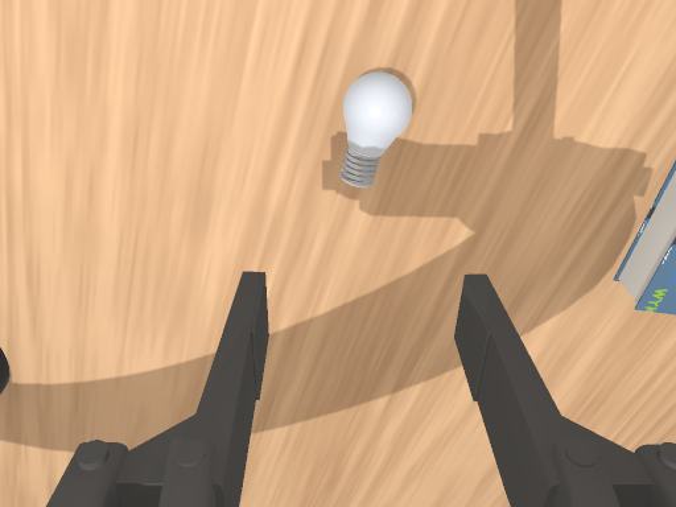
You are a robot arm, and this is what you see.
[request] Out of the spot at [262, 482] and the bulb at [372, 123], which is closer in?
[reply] The bulb at [372, 123] is nearer the lens.
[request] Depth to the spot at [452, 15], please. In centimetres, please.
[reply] Looks like 23.5 cm.
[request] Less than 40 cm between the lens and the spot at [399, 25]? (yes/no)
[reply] Yes
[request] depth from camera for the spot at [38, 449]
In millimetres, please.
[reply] Looks like 394 mm.
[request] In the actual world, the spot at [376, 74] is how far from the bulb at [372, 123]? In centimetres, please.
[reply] Around 2.1 cm, point to point.
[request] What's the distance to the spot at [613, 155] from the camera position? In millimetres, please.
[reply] Roughly 270 mm.
